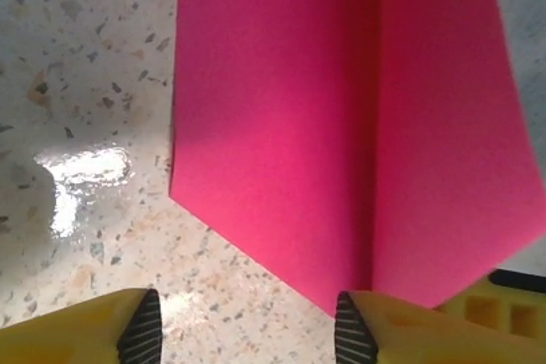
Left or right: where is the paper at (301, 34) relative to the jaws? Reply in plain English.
Compared with the jaws, the paper at (301, 34) is off to the right.

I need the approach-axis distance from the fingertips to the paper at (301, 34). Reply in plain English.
Measured along the approach axis, the fingertips are short of the paper at (301, 34) by 2.0 in.

